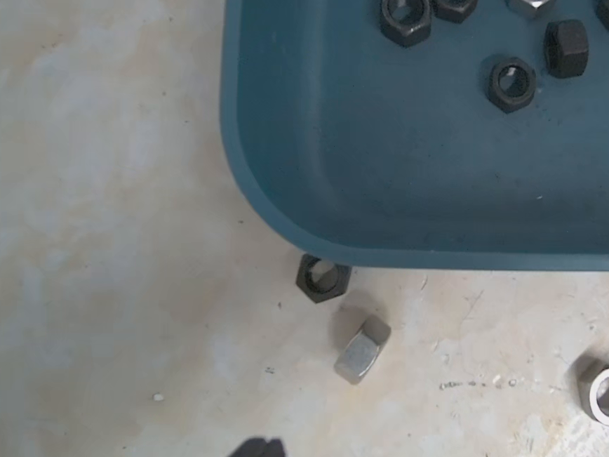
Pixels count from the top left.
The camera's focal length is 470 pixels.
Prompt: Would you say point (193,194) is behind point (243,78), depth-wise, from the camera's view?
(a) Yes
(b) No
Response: a

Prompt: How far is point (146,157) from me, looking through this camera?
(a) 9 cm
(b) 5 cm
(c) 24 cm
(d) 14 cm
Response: c

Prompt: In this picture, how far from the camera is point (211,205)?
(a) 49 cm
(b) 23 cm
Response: b

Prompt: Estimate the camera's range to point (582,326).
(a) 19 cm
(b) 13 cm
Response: a

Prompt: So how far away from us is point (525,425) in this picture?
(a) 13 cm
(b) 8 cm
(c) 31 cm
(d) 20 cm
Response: d

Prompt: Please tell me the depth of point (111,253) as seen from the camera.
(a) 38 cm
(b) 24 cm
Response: b

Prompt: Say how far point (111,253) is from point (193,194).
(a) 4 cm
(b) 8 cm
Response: a

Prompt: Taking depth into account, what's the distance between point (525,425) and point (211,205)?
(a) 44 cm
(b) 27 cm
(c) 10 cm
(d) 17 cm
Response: d

